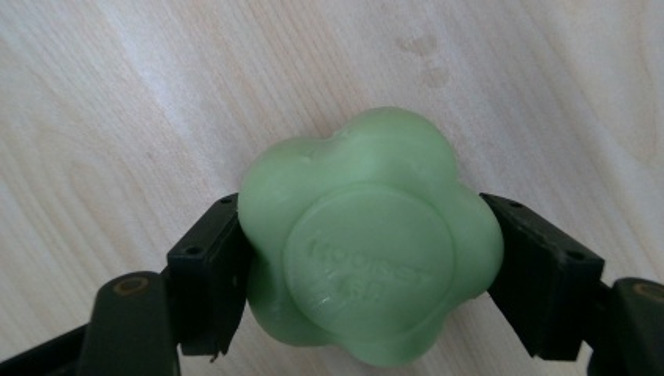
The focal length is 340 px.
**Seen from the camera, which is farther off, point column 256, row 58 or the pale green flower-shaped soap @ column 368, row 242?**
Point column 256, row 58

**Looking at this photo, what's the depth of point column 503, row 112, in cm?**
Around 10.9 centimeters

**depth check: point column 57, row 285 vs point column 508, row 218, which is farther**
Point column 57, row 285

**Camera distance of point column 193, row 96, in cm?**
Around 10.7 centimeters

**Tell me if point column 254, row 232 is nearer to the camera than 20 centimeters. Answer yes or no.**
Yes

